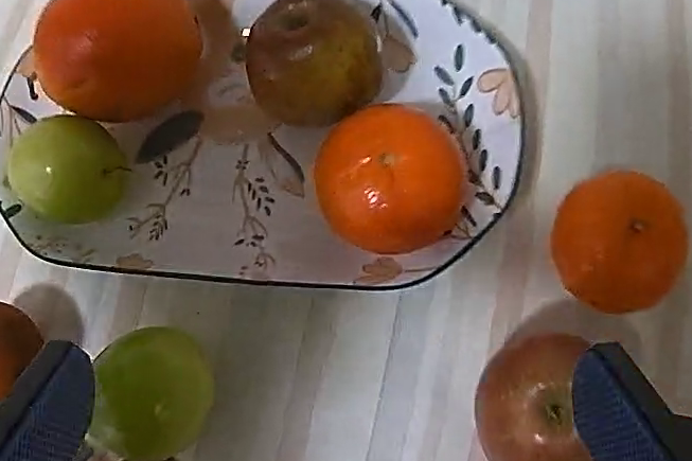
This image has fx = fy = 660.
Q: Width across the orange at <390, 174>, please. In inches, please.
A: 2.4 in.
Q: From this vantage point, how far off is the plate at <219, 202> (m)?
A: 0.321 m.
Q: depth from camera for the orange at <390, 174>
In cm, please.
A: 26.1 cm.
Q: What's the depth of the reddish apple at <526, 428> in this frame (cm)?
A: 22.2 cm.
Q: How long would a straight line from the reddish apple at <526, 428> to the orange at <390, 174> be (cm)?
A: 11.3 cm.
